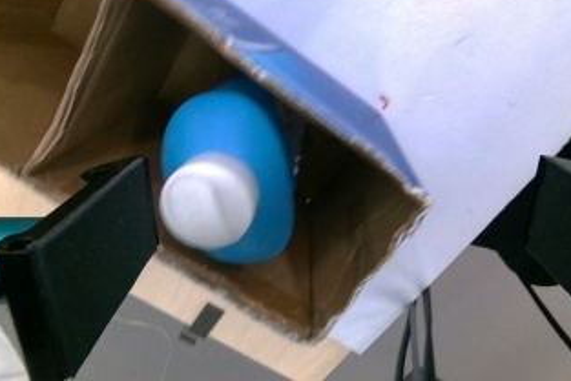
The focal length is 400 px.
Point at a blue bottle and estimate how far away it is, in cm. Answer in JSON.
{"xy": [228, 183], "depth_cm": 13.3}
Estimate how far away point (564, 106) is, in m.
0.316
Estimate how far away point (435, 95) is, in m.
0.315
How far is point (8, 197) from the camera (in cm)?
36.9
